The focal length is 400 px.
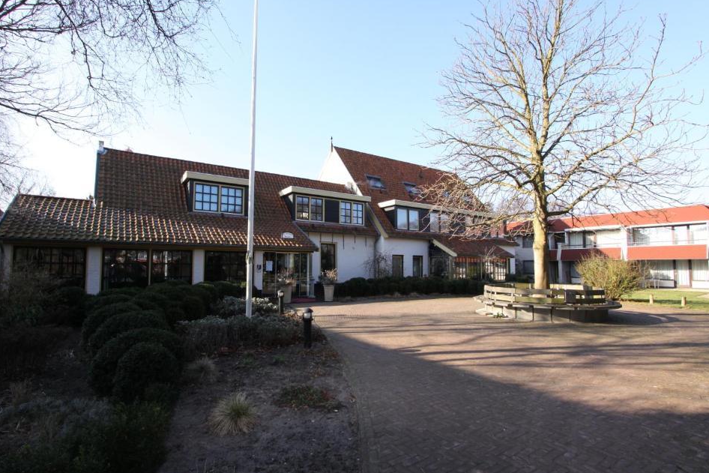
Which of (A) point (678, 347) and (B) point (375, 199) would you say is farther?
(B) point (375, 199)

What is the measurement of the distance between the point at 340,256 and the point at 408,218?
564 centimetres

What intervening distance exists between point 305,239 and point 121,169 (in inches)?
347

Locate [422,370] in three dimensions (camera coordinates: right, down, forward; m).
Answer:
(1.15, 2.30, 6.92)

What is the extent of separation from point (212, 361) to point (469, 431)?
456cm

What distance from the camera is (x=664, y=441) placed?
4.34 m

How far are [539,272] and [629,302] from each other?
8.61m

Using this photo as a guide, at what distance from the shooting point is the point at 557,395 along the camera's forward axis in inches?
226

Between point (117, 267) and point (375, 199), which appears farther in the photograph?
point (375, 199)

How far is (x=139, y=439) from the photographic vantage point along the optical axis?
11.7ft

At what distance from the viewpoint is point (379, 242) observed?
75.9 ft

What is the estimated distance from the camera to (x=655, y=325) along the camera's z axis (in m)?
11.9

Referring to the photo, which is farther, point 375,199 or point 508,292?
point 375,199

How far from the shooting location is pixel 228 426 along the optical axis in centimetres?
450

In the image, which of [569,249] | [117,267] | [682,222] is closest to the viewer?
[117,267]

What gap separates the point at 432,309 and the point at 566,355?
779 centimetres

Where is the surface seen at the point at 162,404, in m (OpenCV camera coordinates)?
(-2.20, 1.91, 4.53)

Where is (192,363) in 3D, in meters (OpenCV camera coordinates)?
(-2.69, 2.10, 6.62)

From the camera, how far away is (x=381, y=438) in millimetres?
4396

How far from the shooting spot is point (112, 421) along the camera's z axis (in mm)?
3681

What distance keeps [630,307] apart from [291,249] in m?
14.4

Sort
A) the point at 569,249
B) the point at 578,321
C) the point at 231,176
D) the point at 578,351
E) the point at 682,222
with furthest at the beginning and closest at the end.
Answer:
the point at 569,249
the point at 682,222
the point at 231,176
the point at 578,321
the point at 578,351

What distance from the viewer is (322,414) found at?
16.4 feet
